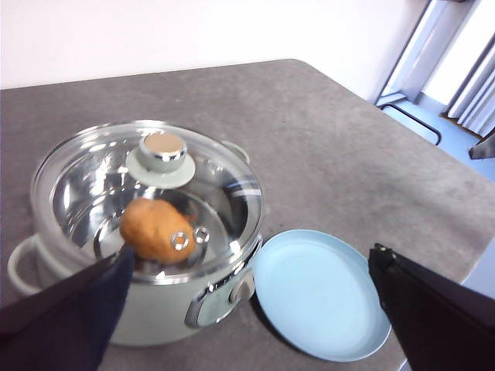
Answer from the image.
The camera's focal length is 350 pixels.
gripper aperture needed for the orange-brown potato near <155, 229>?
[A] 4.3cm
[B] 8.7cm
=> B
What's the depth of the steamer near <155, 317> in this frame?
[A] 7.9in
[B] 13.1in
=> B
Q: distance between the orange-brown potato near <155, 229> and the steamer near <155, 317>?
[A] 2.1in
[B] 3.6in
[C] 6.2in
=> B
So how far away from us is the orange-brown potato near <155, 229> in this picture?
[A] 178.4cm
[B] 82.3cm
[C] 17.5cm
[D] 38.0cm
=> D
